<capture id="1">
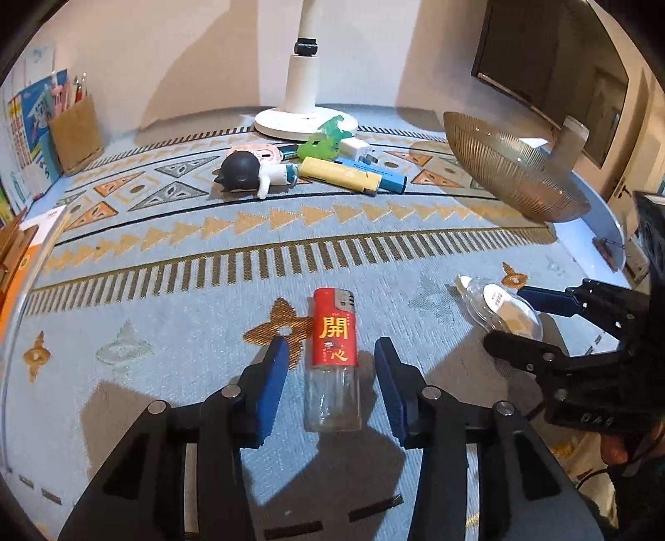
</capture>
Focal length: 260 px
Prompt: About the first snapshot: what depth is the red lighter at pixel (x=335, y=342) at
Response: ~12.2 cm

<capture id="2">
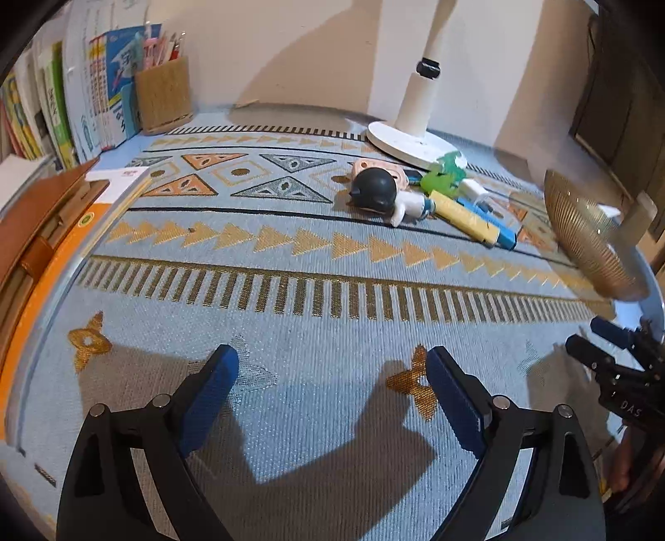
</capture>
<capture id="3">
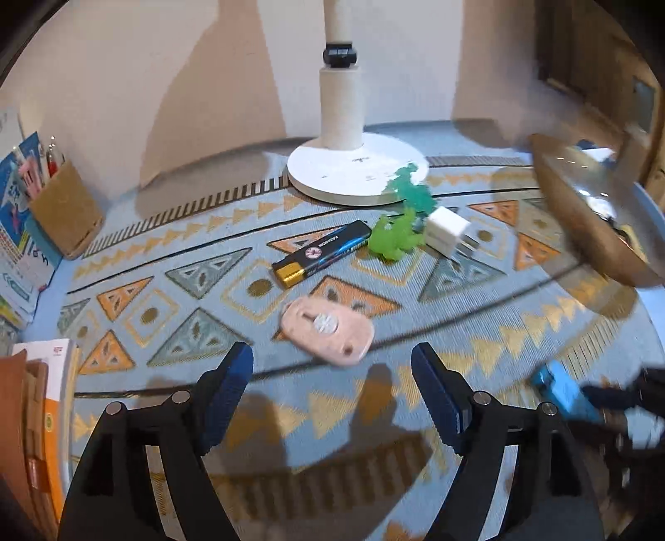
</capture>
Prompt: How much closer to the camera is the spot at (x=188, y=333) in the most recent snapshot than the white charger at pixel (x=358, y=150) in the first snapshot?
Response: 8.6 cm

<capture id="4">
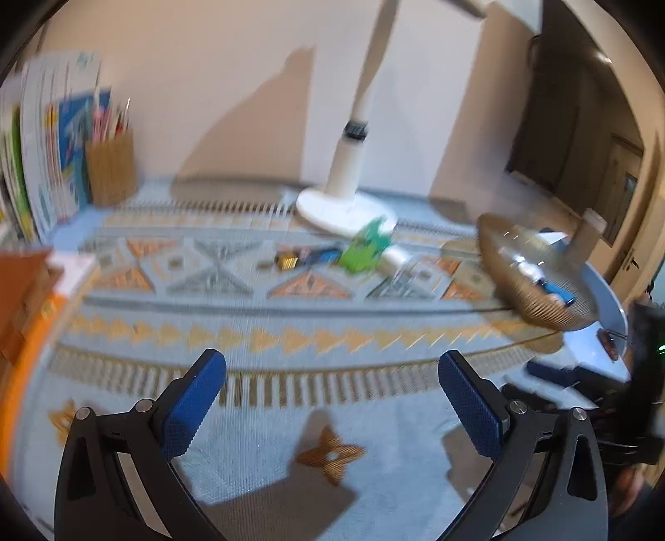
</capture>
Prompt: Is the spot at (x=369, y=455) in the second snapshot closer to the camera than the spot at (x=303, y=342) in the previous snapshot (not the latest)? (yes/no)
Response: yes

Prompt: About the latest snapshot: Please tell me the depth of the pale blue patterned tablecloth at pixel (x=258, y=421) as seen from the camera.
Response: ~14.4 cm

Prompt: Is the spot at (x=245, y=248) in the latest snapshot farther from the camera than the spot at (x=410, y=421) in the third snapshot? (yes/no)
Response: yes

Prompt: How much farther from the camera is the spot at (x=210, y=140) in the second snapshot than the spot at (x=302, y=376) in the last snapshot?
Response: 9.5 cm

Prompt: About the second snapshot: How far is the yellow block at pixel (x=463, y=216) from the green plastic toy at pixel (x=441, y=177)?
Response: ~6.3 cm

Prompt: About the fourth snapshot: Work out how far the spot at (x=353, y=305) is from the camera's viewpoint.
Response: ~24.7 cm

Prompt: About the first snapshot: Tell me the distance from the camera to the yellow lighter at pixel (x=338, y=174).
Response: ~22.6 cm

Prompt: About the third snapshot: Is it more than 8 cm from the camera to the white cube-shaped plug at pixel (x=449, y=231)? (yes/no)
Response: yes

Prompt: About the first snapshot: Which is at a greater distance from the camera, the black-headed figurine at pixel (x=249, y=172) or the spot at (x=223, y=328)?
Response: the black-headed figurine at pixel (x=249, y=172)

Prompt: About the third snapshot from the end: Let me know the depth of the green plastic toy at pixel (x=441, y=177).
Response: ~24.4 cm

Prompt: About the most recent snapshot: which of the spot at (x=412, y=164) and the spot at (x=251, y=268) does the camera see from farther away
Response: the spot at (x=412, y=164)

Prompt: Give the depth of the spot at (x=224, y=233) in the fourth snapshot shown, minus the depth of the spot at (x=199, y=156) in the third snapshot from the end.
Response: 5.6 cm

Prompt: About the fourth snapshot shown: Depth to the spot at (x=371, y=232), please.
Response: ~32.3 cm

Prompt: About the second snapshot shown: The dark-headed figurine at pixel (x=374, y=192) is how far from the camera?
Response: ~18.0 cm

